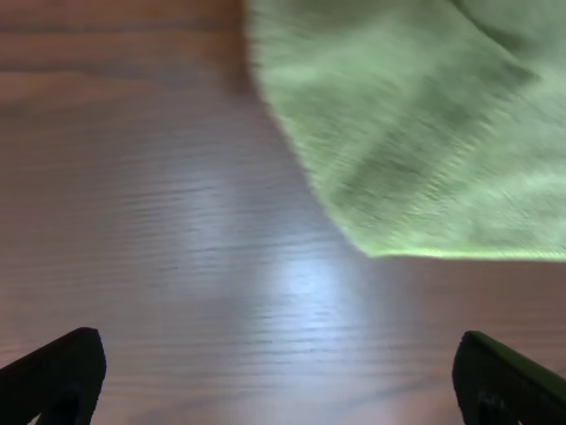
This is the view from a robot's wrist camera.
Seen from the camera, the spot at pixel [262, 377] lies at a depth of 22.9 cm.
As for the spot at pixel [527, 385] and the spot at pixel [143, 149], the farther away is the spot at pixel [143, 149].
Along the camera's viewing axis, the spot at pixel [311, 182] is 17.4 cm out.
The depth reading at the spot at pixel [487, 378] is 8.2 cm.
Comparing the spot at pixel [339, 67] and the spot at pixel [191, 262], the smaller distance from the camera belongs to the spot at pixel [339, 67].
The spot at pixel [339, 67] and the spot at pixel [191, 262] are 11.6 cm apart.
